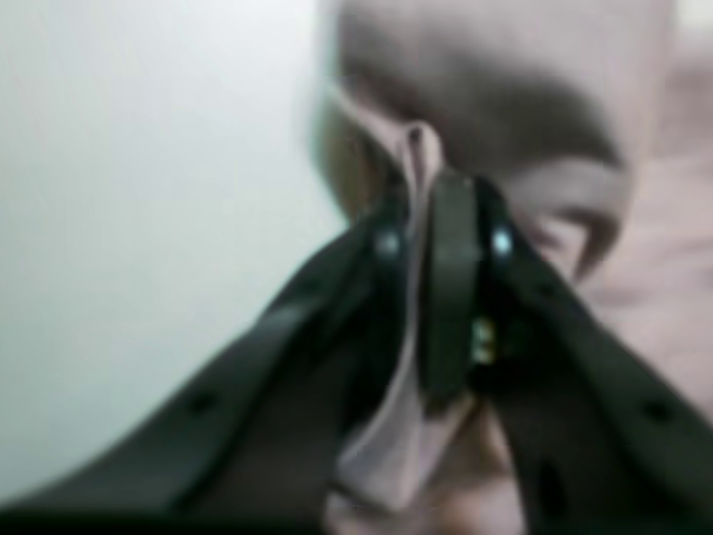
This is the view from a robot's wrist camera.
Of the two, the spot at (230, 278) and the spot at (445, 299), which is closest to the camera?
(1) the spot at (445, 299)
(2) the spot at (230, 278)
1
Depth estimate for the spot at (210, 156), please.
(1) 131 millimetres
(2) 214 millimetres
1
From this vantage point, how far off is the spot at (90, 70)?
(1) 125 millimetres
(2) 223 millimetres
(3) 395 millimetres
1
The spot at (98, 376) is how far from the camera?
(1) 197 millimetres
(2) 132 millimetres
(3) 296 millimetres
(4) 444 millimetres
2
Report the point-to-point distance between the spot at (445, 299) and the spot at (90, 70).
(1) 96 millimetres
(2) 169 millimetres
1
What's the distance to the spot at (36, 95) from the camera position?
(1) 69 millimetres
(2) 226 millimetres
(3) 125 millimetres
3
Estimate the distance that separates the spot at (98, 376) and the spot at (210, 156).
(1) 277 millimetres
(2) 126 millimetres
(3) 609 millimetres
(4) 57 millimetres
4
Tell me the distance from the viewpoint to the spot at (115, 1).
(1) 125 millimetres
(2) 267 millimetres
1
